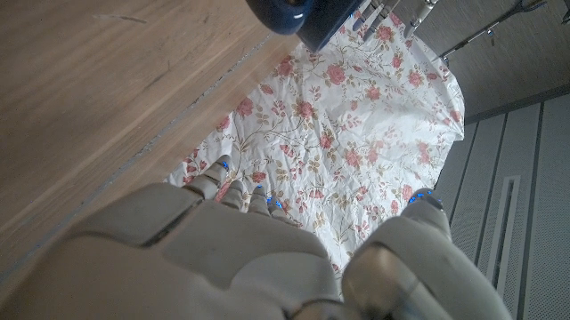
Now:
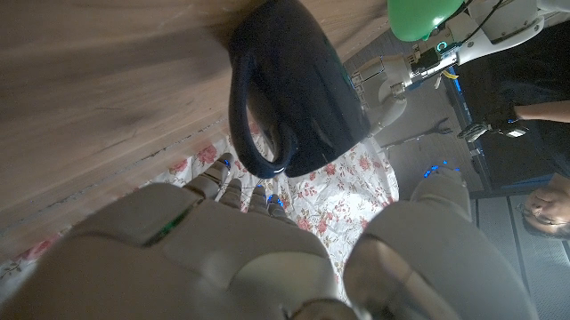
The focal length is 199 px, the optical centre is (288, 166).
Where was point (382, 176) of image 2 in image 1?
[440, 88]
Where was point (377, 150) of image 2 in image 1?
[430, 58]
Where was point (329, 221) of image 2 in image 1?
[379, 150]
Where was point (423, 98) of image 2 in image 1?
out of view
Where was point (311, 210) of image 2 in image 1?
[358, 141]
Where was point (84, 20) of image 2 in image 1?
out of view
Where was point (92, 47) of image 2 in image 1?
out of view
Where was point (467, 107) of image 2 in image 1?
out of view
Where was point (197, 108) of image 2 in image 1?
[215, 32]
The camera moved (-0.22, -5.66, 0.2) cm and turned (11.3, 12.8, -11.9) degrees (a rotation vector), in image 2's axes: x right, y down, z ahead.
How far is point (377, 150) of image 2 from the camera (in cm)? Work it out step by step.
Match in image 1: (430, 58)
Lens distortion: small, but non-square pixels can throw off triangulation
Estimated depth ~ 112.5 cm
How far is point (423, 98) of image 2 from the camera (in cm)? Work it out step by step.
Match in image 1: out of view, so can't triangulate
Estimated depth ~ 153.8 cm
